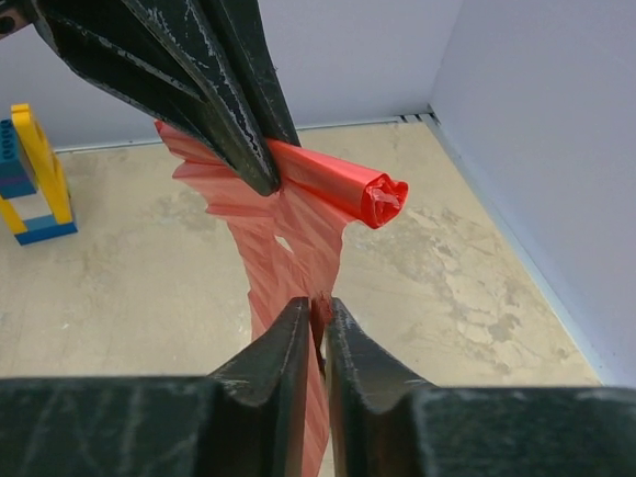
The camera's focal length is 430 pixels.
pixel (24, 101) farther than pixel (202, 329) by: 14.4 centimeters
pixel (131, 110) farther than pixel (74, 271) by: 16.9 centimeters
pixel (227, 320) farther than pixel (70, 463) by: 44.9 centimeters
